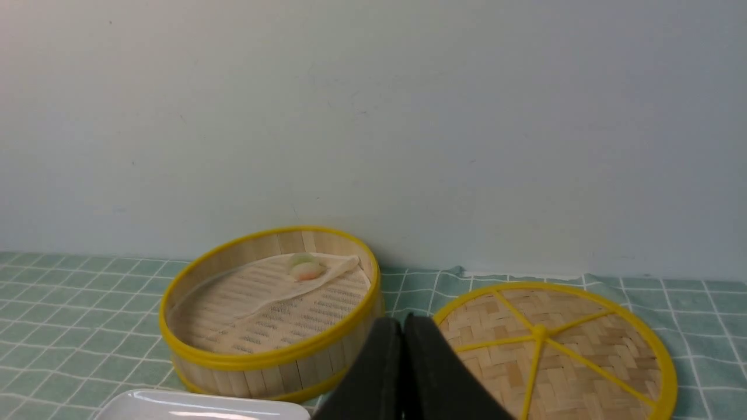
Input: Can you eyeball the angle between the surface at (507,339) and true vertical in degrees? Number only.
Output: 80
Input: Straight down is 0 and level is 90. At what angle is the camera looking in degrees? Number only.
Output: 62
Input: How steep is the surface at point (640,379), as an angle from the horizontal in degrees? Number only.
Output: 11
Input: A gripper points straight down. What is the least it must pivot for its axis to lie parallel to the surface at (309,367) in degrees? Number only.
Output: 2
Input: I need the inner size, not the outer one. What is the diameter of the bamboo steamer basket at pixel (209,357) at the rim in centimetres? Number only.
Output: 24.9
